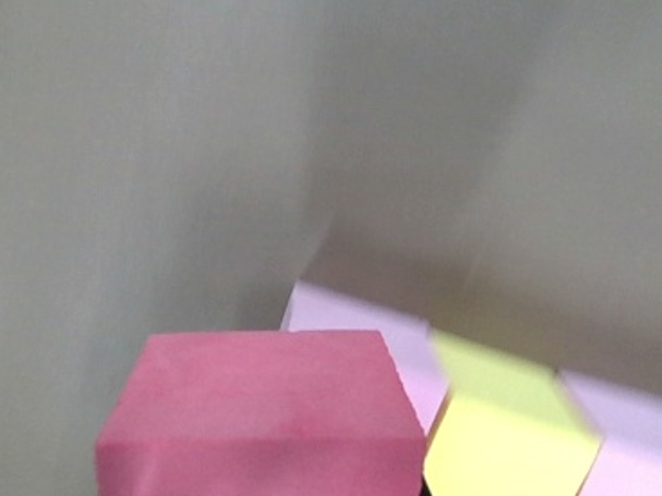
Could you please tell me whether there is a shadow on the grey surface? Yes, there is.
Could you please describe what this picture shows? A pink block is in the foreground at the bottom, with pale purple and yellow blocks in a row beside it on a plain grey surface.
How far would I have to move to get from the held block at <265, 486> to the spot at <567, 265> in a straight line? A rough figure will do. 22 centimetres.
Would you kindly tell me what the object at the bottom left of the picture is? It is a pink block.
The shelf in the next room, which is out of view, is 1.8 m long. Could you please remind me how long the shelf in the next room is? The shelf in the next room is 1.8 m long.
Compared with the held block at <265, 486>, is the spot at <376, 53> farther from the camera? Yes.
